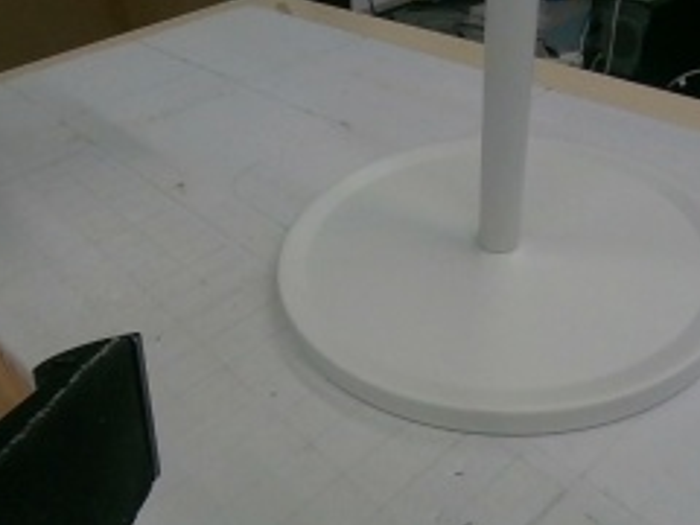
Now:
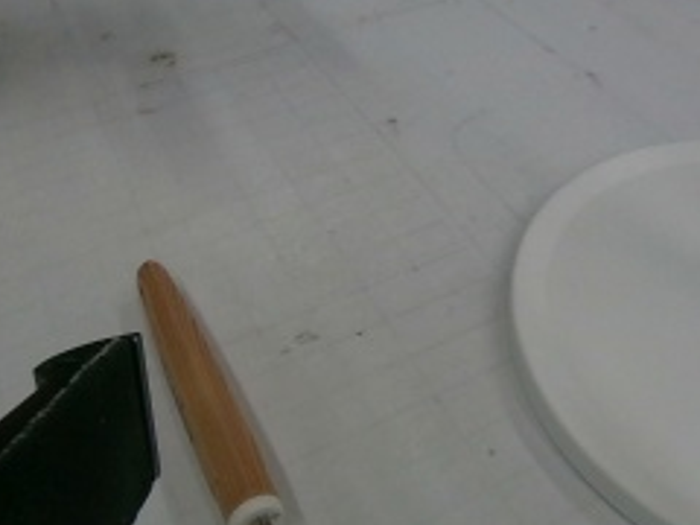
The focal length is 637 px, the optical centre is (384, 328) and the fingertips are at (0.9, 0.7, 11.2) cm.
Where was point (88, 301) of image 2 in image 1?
out of view
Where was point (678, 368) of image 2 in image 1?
[414, 298]
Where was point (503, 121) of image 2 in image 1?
[273, 167]
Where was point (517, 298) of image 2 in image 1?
[282, 280]
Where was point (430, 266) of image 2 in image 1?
[216, 278]
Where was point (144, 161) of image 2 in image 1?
out of view
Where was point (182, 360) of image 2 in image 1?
out of view
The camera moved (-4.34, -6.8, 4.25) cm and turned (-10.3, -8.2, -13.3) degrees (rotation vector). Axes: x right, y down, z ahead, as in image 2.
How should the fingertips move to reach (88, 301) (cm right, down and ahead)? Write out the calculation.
Same point in image 1: out of view, so can't triangulate
Depth by eye ≈ 26.3 cm
Right of the camera = (x − centre x) × depth ÷ focal length = (88 − 384) × 26.3 ÷ 637 = -12.2 cm
Down from the camera = (y − centre y) × depth ÷ focal length = (301 − 328) × 26.3 ÷ 637 = -1.1 cm
From the fingertips = (right, down, depth) − fingertips = (-12.2, -1.1, 26.3) − (0.9, 0.7, 11.2) = (-13.1, -1.8, 15.1) cm
Between the fingers? no
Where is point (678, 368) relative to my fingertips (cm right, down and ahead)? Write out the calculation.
Same point in image 1: (414, 298)
Lens distortion: small
Corrected for the turn = (414, 298) rotated by (10.3, 8.2, 13.3) degrees = (528, 199)
Disparity in y = 199 − 368 = -169 px
Pixels from centre = 199 − 328 = -129 px
Depth = (focal length × move down − pixels from centre × move ahead) ÷ disparity = (637 × (-6.8) − (-129) × 4.25) ÷ (-169) = (-4331.6 − (-548.25)) ÷ (-169) = -3783.35 ÷ (-169) = 22.4 cm
Right of the camera = (x − centre x) × depth ÷ focal length = (678 − 384) × 22.4 ÷ 637 = 10.3 cm
Down from the camera = (y − centre y) × depth ÷ focal length = (368 − 328) × 22.4 ÷ 637 = 1.4 cm
From the fingertips = (right, down, depth) − fingertips = (10.3, 1.4, 22.4) − (0.9, 0.7, 11.2) = (9.4, 0.7, 11.2) cm
Between the fingers? no
